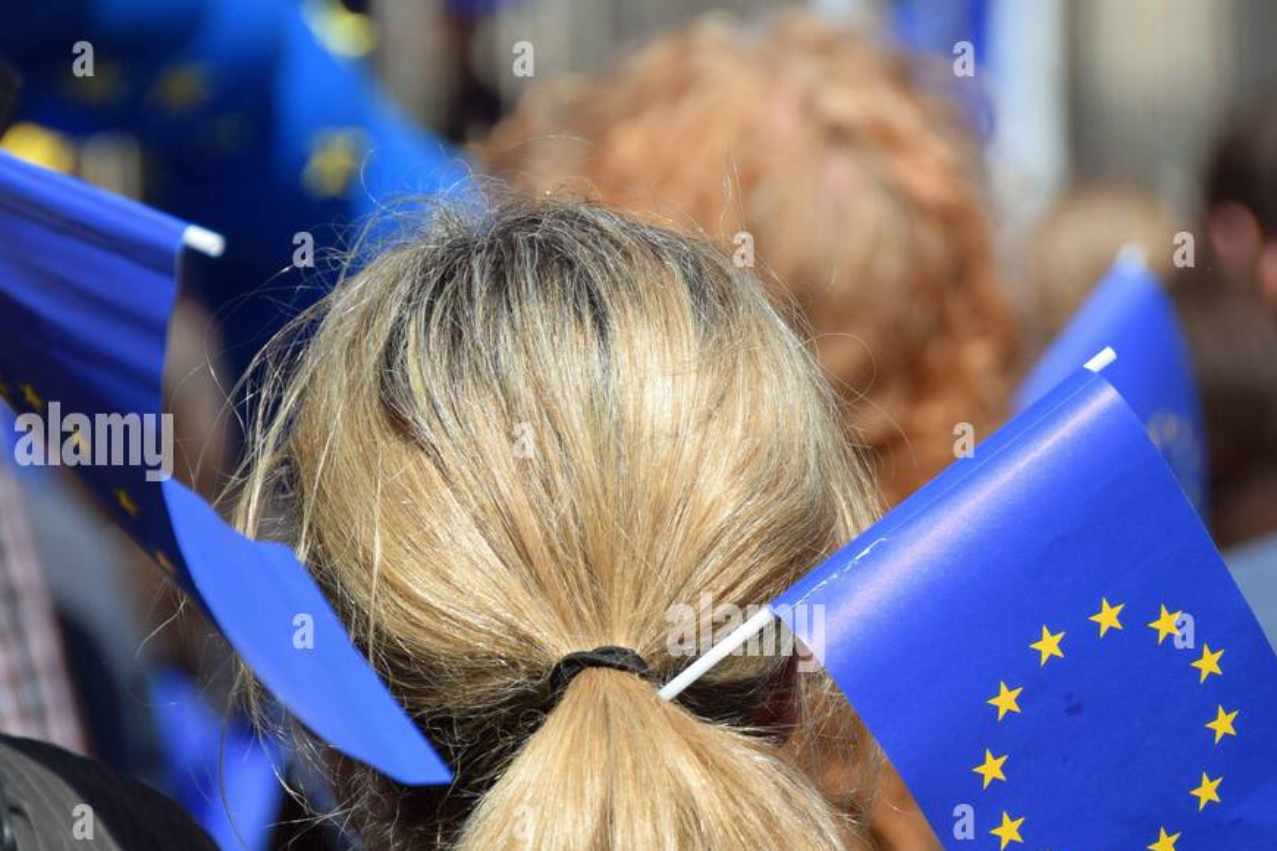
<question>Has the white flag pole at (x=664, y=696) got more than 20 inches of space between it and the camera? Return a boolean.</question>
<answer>true</answer>
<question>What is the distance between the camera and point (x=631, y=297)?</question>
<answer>~41.5 inches</answer>
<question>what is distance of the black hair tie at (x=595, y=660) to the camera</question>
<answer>~39.9 inches</answer>
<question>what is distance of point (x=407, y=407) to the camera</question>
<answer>~41.0 inches</answer>
